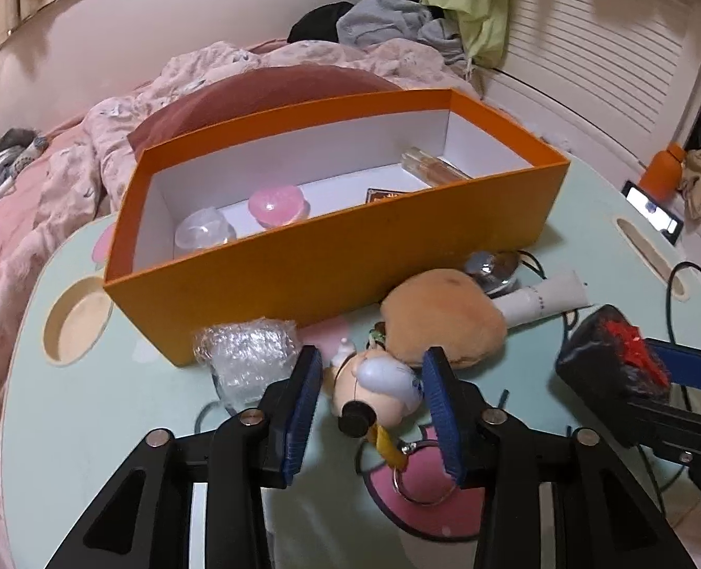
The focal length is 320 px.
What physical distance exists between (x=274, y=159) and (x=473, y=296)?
16.5 centimetres

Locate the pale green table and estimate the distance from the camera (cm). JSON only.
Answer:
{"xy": [111, 421], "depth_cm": 12.5}

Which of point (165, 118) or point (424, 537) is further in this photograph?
point (165, 118)

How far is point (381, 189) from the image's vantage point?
9.02 inches

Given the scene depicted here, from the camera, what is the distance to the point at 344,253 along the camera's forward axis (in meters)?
0.130

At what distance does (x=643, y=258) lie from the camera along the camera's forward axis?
185 mm

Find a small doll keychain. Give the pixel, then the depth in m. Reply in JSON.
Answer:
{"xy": [377, 387], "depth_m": 0.112}

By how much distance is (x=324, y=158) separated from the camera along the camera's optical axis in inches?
8.97

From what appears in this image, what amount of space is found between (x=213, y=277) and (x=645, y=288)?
0.915 feet

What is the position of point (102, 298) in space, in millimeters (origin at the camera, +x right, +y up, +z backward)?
(-182, -11, -184)

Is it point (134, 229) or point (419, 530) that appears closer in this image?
point (419, 530)

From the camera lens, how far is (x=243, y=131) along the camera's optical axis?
0.190m

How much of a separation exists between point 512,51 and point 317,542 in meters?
1.034

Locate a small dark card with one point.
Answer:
[388, 195]

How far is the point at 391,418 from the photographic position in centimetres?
11.1

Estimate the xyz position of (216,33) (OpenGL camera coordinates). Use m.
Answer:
(-0.518, 0.917, -0.843)

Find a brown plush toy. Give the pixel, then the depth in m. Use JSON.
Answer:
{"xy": [445, 316], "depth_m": 0.126}

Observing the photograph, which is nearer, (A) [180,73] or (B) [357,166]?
(B) [357,166]

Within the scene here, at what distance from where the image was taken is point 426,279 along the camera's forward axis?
0.145 metres

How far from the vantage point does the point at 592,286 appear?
0.171 m

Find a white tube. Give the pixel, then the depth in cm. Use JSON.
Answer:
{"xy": [539, 298], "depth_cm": 14.7}

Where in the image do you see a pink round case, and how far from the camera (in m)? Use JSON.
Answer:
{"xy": [275, 204], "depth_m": 0.213}

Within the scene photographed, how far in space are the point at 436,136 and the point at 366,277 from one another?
0.168 m
